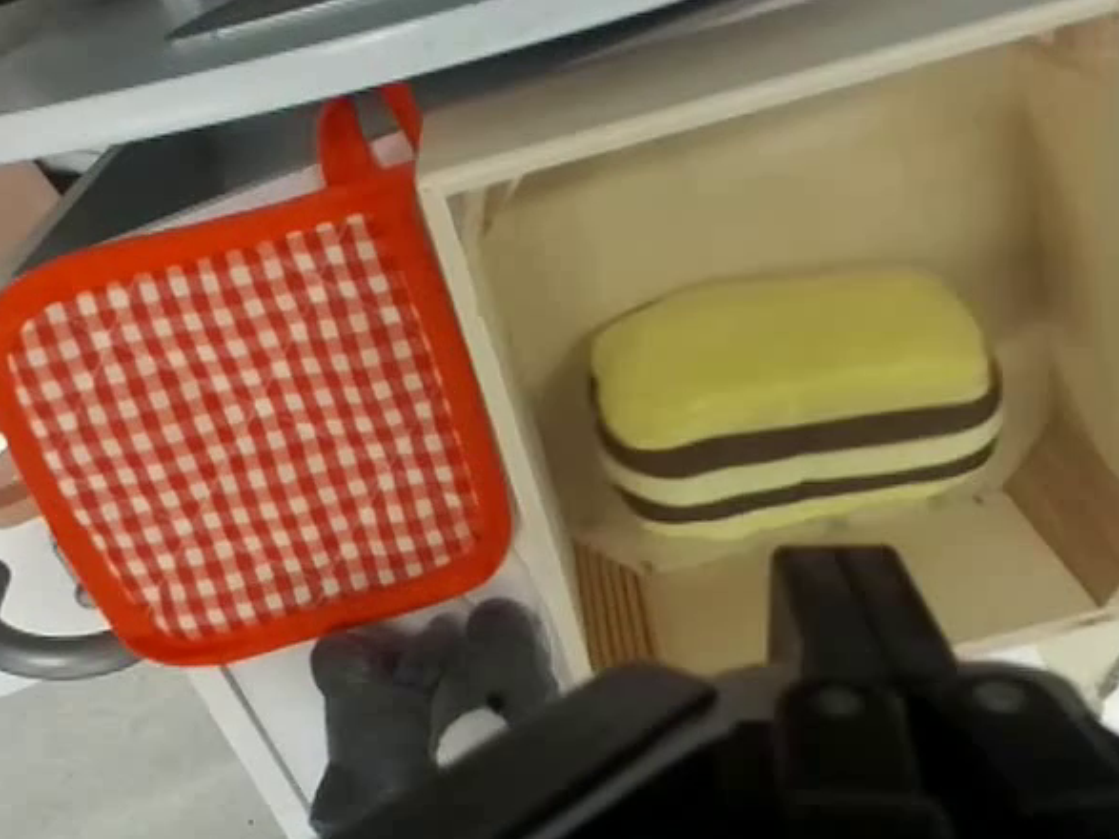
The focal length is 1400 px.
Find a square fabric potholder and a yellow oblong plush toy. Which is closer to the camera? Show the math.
Square fabric potholder: pixel (243, 426), depth ≈ 32.6 cm
Yellow oblong plush toy: pixel (793, 355), depth ≈ 29.4 cm
Compare the depths: 29.4 < 32.6
Closer to the camera: yellow oblong plush toy
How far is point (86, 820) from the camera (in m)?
1.398
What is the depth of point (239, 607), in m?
0.344
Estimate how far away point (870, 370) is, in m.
0.286
